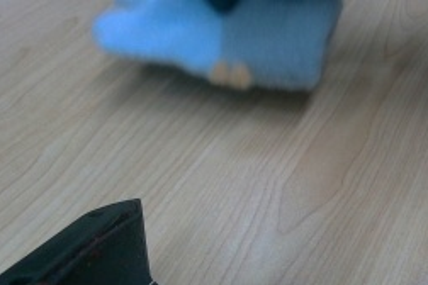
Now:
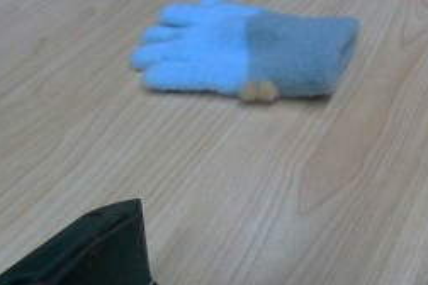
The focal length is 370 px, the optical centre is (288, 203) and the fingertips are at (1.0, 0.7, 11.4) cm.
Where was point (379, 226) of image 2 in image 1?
[359, 245]
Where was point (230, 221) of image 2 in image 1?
[209, 240]
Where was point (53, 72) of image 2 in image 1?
[34, 84]
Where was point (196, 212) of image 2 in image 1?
[175, 231]
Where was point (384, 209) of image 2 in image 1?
[364, 227]
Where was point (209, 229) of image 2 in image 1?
[188, 249]
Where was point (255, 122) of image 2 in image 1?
[236, 139]
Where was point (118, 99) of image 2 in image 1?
[98, 113]
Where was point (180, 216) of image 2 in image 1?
[160, 235]
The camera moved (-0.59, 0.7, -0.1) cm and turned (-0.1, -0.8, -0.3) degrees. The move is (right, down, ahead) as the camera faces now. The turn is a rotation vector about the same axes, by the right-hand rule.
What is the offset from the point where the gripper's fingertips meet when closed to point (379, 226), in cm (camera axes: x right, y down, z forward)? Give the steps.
Match in image 1: (359, 245)
Lens distortion: small
With the camera's turn undone = (359, 245) rotated by (0.1, 0.8, 0.3) degrees = (364, 245)
Disparity in y = 245 - 226 = 19 px
Pixels from centre = 245 - 203 = 42 px
Depth = (focal length · move down - pixels from centre · move ahead) / disparity = (370 · 0.7 - 42 · (-0.1)) / 19 = (259 - (-4.2)) / 19 = 263.2 / 19 = 13.9 cm
Right of the camera = (x - centre x) · depth / focal length = (379 - 288) · 13.9 / 370 = 3.4 cm
Down from the camera = (y - centre y) · depth / focal length = (226 - 203) · 13.9 / 370 = 0.9 cm
Offset = (right, down, depth) - fingertips = (3.4, 0.9, 13.9) - (1.0, 0.7, 11.4) = (2.4, 0.2, 2.5) cm
Between the fingers? no
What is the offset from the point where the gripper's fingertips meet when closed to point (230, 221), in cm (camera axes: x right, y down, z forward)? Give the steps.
Match in image 1: (209, 240)
Lens distortion: small
With the camera's turn undone = (209, 240) rotated by (0.1, 0.8, 0.3) degrees = (214, 239)
Disparity in y = 239 - 221 = 18 px
Pixels from centre = 239 - 203 = 36 px
Depth = (focal length · move down - pixels from centre · move ahead) / disparity = (370 · 0.7 - 36 · (-0.1)) / 18 = (259 - (-3.6)) / 18 = 262.6 / 18 = 14.6 cm
Right of the camera = (x - centre x) · depth / focal length = (230 - 288) · 14.6 / 370 = -2.3 cm
Down from the camera = (y - centre y) · depth / focal length = (221 - 203) · 14.6 / 370 = 0.7 cm
Offset = (right, down, depth) - fingertips = (-2.3, 0.7, 14.6) - (1.0, 0.7, 11.4) = (-3.3, 0.0, 3.2) cm
Between the fingers? no
